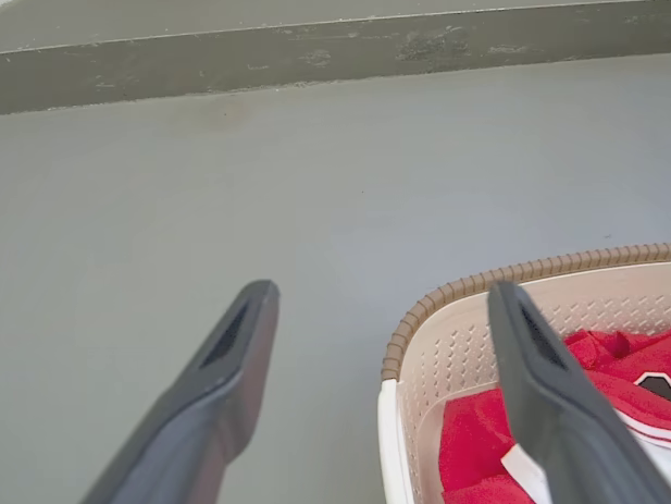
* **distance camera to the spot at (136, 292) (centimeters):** 48.9
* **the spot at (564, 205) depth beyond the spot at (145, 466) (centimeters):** 44.2
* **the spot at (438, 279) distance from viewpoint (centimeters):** 47.5
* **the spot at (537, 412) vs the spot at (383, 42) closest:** spot at (537, 412)
